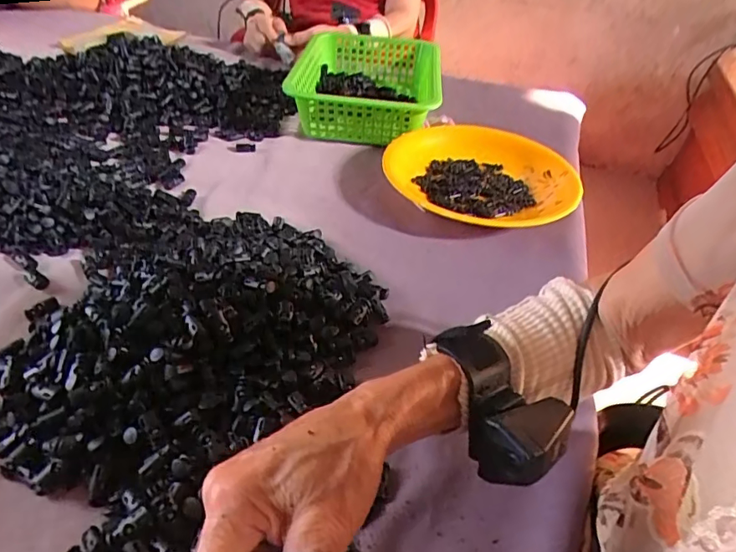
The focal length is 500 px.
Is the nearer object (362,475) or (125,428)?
(362,475)

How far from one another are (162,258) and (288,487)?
12.13 inches

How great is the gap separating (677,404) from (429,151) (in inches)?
20.33

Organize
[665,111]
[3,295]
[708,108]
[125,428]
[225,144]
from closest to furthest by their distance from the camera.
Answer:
[125,428] → [3,295] → [225,144] → [708,108] → [665,111]

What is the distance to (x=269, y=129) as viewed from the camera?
761 mm

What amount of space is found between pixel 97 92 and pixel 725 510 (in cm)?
87.0

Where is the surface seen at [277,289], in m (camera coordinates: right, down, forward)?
(-0.079, 0.012, 0.437)

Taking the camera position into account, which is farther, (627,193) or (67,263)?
(627,193)

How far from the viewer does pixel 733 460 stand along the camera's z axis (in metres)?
0.216

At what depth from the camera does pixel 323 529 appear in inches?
7.83

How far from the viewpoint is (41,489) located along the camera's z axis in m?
0.332

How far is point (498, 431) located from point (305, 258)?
0.942 feet

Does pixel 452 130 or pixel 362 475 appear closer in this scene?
pixel 362 475

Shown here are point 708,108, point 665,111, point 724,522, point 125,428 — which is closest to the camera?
point 724,522

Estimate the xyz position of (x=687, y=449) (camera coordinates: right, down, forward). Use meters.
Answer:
(0.161, 0.087, 0.253)

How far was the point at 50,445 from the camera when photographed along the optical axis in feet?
1.101

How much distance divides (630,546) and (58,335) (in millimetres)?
422

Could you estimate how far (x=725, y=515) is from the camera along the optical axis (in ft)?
0.682

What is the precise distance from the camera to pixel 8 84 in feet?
2.514

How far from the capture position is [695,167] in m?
1.588

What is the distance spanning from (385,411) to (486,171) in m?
0.529

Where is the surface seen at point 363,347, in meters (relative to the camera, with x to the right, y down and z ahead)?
(-0.004, 0.064, 0.448)

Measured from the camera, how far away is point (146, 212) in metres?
0.559
